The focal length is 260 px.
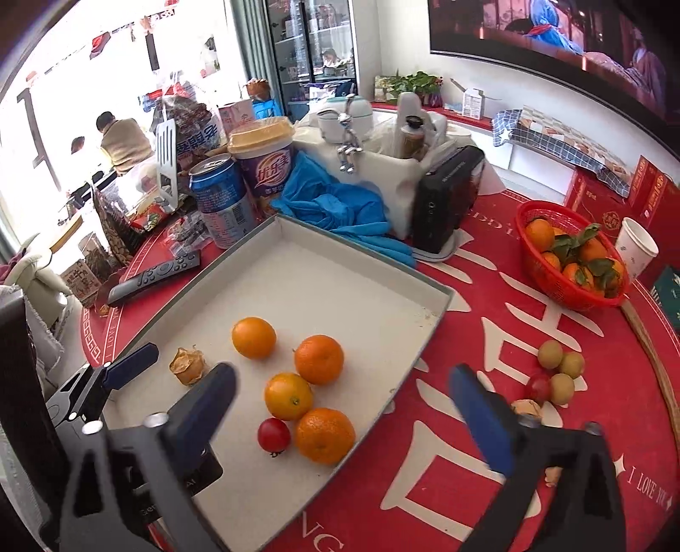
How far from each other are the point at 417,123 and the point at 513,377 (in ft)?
0.762

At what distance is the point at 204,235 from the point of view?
32.6 centimetres

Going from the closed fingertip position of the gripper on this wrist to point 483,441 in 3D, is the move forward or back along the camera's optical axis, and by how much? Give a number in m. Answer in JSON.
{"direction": "back", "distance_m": 0.057}

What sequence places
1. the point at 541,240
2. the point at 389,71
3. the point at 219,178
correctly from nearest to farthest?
the point at 541,240 → the point at 219,178 → the point at 389,71

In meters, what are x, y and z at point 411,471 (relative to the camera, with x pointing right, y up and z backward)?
(0.047, -0.123, -0.142)

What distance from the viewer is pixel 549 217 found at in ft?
0.842

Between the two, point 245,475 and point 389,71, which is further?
point 389,71

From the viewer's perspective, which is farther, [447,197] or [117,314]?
[117,314]

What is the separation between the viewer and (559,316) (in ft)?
0.662

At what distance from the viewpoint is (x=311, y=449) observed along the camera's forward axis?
0.135 meters

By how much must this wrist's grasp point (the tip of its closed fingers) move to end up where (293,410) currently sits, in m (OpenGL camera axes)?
(-0.032, -0.040, -0.023)

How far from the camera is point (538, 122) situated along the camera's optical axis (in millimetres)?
858

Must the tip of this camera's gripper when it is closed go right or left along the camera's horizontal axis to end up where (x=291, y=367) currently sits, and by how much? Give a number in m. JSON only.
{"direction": "left", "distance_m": 0.041}

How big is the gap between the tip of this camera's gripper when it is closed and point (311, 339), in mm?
55

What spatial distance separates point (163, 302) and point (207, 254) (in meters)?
0.087

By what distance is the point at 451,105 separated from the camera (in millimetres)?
1296

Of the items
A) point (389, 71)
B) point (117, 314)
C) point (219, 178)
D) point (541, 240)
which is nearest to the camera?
point (541, 240)

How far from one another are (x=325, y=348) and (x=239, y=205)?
19.9 centimetres

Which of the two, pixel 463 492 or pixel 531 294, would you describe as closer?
pixel 463 492

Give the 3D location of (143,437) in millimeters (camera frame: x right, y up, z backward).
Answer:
(-60, -45, -53)

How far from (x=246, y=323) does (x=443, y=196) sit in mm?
202

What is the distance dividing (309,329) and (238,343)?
0.203ft

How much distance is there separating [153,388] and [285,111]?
8.366 feet

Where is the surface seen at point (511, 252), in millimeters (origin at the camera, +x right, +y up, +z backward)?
(205, 47, -267)

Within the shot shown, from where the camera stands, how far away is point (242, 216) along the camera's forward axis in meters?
0.284

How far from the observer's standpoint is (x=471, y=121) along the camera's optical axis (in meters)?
1.137

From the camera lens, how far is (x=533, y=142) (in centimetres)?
90.5
